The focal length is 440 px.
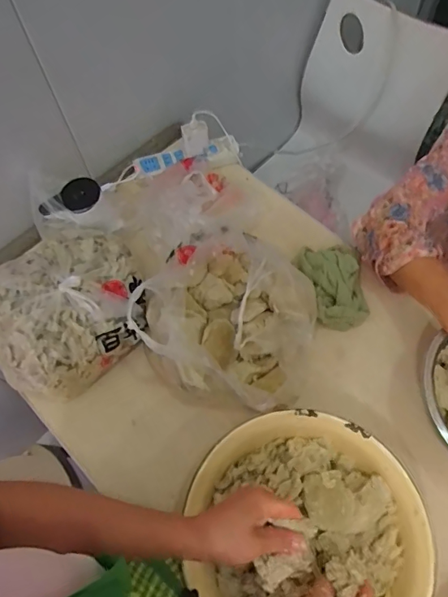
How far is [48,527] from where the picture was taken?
38.7 centimetres

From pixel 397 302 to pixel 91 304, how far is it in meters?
0.470

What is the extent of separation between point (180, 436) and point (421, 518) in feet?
1.052

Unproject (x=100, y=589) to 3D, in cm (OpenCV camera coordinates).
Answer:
(-8.0, 18.8, 28.2)

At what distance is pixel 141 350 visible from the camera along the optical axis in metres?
0.680

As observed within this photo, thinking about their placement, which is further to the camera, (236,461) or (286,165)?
(286,165)

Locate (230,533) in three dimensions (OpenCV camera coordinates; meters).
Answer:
(0.006, 0.220, 0.410)

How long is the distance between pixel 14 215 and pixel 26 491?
0.490m

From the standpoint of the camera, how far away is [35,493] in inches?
15.65

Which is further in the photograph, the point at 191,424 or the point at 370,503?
the point at 191,424

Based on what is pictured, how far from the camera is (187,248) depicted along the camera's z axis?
0.615m

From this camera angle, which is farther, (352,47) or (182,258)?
(352,47)

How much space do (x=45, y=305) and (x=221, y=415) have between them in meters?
0.290

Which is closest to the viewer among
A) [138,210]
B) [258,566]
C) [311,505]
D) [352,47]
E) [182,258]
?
[258,566]

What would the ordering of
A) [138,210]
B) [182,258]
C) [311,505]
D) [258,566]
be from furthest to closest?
[138,210], [182,258], [311,505], [258,566]

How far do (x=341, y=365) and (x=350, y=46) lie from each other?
0.774 meters

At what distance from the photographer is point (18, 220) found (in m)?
0.745

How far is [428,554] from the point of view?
1.586ft

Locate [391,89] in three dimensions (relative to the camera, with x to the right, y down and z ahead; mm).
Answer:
(383, -479, 1004)

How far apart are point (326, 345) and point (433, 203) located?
274 millimetres

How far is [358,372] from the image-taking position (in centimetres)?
67.3

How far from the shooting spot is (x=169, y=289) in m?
0.604

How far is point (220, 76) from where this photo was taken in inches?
52.83
